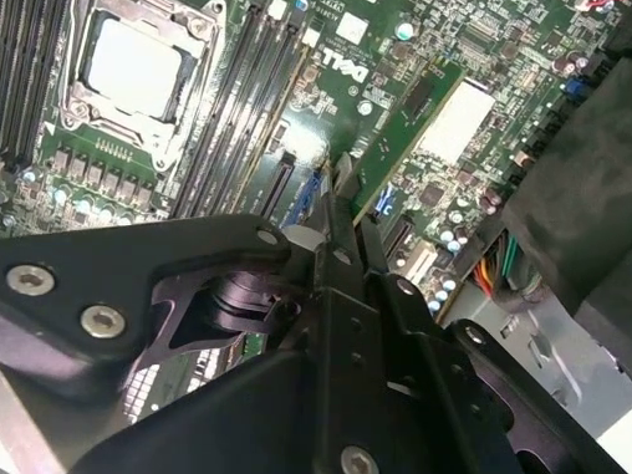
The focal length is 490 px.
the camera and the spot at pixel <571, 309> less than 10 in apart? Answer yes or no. yes
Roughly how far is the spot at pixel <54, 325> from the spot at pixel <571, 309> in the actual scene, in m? 0.196 m
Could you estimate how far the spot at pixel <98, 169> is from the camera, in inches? 11.5 in
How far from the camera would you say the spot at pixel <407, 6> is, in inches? 10.0 in
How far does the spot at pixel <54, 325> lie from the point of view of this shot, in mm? 68 mm
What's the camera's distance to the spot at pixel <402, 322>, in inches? 4.5 in
